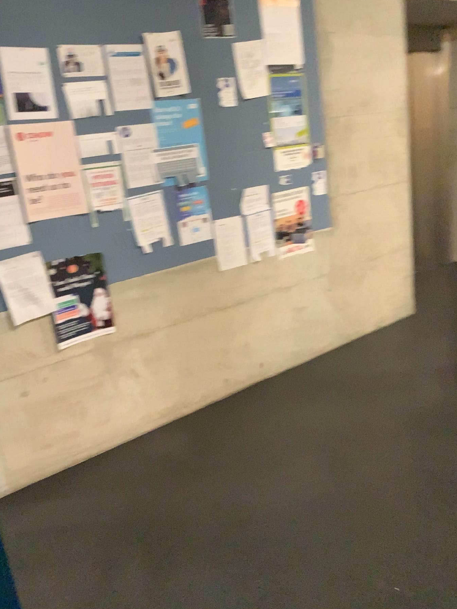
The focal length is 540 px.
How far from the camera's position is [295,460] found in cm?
255

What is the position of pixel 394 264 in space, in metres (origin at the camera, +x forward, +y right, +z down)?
(4.01, 1.23, -0.30)

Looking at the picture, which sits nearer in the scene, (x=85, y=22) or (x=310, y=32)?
(x=85, y=22)

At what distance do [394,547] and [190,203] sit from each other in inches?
73.9

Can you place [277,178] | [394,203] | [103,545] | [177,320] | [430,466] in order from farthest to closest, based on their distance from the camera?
[394,203] → [277,178] → [177,320] → [430,466] → [103,545]

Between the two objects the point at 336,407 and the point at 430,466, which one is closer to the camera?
the point at 430,466

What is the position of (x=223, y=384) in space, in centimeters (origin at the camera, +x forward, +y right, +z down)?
(324, -3, 47)

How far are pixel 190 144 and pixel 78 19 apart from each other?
778 millimetres

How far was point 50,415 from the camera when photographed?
8.64 feet

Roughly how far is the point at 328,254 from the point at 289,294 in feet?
1.33

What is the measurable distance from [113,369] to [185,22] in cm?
180

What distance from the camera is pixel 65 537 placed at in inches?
87.0

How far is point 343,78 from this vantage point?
340 cm

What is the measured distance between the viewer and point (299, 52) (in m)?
3.15

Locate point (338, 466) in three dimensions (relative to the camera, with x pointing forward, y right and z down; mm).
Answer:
(2471, 496, 729)

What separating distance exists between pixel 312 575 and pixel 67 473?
52.5 inches

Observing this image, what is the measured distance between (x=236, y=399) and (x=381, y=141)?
201cm

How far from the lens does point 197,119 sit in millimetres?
2841

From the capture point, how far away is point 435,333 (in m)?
3.83

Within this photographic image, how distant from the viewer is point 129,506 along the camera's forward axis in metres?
2.35

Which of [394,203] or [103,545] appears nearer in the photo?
[103,545]

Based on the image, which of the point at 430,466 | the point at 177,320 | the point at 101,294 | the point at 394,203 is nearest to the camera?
the point at 430,466

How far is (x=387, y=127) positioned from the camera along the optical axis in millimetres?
3706
